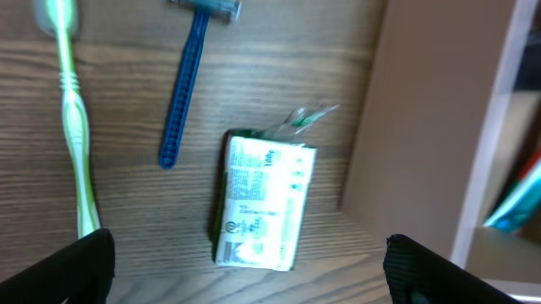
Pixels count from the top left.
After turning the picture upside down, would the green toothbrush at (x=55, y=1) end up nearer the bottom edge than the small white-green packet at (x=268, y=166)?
yes

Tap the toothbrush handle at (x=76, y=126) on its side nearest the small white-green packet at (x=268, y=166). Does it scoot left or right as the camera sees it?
left

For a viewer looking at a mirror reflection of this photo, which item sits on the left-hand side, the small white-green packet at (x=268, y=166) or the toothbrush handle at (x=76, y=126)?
the small white-green packet

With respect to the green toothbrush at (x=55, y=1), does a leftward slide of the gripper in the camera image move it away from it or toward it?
toward it

